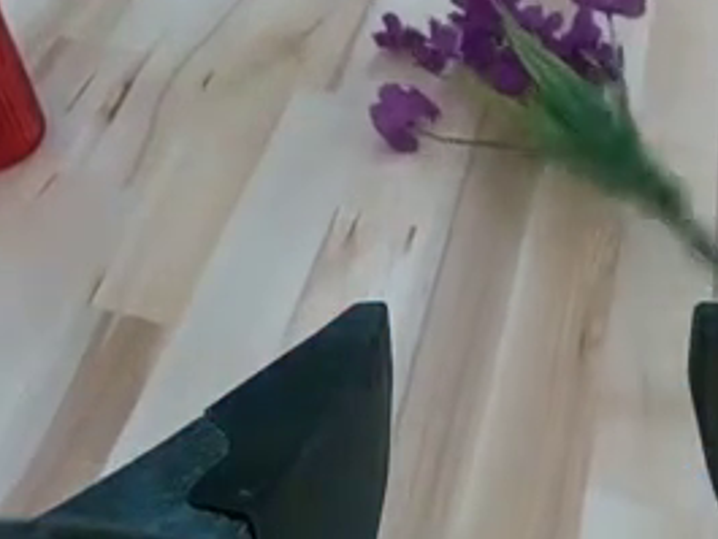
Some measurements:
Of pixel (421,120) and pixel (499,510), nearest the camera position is pixel (499,510).
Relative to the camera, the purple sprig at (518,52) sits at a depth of 41.3 cm.
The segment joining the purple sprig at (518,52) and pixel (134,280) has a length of 20.5 cm.
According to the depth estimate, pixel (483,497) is 33.1 cm from the camera.
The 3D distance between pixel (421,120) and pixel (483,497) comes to 19.2 cm.
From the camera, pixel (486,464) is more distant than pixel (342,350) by 24.5 cm.
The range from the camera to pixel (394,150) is 42.8 cm.
